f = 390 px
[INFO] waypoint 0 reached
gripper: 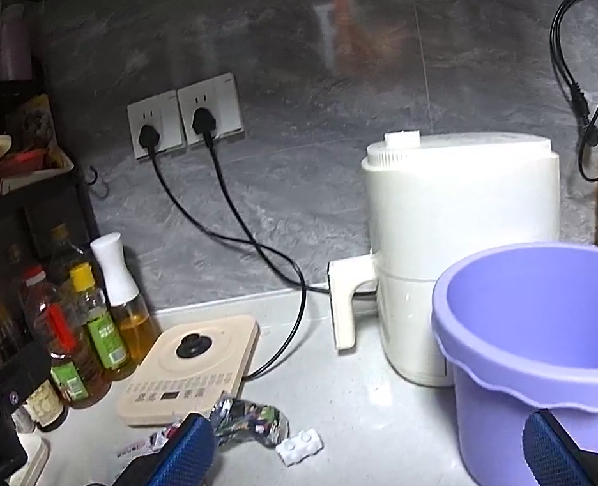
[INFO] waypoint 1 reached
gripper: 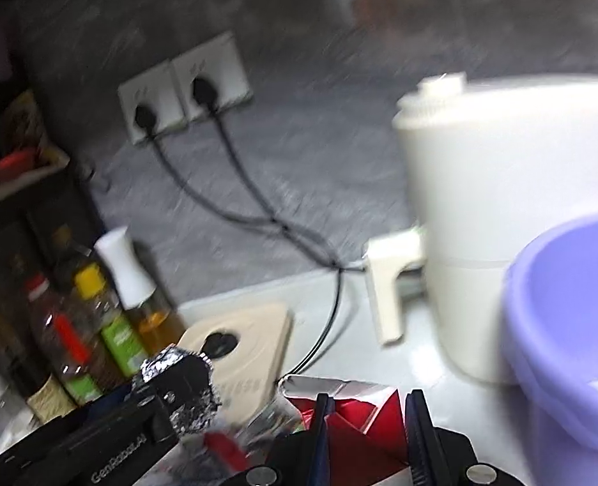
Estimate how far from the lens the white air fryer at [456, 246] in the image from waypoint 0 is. 330 millimeters
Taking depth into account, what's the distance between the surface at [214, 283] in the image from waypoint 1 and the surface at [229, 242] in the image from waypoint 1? 73 millimeters
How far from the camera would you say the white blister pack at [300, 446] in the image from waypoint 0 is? 337 millimeters
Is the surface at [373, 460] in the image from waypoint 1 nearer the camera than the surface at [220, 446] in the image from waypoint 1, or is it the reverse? the surface at [373, 460] in the image from waypoint 1
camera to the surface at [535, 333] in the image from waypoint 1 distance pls 142 millimeters
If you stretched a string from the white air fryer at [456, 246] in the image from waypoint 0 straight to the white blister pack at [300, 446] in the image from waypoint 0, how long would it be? 237 millimeters
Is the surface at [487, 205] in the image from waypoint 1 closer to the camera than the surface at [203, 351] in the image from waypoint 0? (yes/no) yes
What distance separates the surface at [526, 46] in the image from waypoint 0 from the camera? 464 millimeters
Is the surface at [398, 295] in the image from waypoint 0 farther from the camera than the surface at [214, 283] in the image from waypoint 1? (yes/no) no
